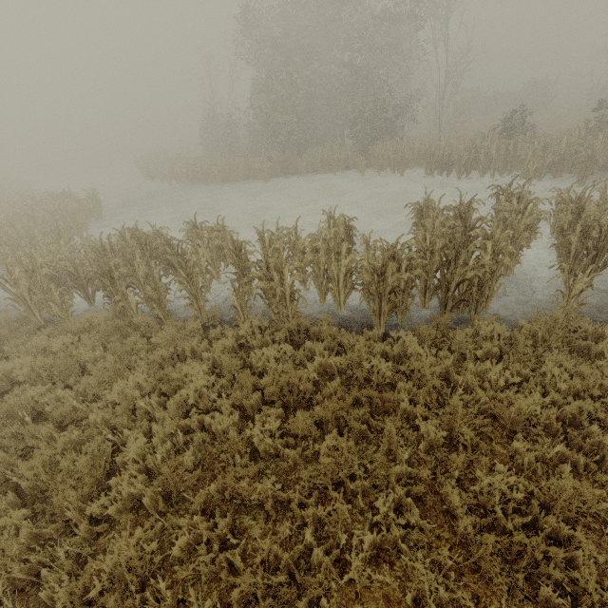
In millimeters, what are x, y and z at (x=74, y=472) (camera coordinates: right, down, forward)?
(-3319, 2440, 4398)

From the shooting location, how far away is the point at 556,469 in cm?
379

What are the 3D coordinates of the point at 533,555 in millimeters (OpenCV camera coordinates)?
(2261, 2476, 2996)

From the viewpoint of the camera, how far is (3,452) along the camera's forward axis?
4.84 m

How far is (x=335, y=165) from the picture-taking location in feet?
69.4

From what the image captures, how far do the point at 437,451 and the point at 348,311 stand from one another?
13.2 feet

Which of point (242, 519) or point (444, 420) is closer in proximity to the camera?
point (242, 519)

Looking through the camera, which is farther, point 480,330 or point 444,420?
point 480,330

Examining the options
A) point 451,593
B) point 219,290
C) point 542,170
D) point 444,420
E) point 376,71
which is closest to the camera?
point 451,593

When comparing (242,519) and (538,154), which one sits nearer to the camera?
(242,519)

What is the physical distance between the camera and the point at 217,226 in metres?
9.63

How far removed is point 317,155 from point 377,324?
63.1 feet

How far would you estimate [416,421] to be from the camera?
14.1ft

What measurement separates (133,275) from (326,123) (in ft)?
78.9

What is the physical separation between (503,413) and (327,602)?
3.21 metres

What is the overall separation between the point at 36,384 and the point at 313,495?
248 inches

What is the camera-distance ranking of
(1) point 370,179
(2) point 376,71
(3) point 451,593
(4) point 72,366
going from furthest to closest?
(2) point 376,71
(1) point 370,179
(4) point 72,366
(3) point 451,593

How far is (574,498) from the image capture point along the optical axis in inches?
136

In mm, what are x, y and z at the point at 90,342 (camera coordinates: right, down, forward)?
(-5133, 926, 7316)

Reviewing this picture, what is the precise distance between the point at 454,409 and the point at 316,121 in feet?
88.7

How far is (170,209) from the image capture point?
65.0 feet

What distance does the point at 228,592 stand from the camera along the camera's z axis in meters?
3.32

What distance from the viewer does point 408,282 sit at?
6.31 meters
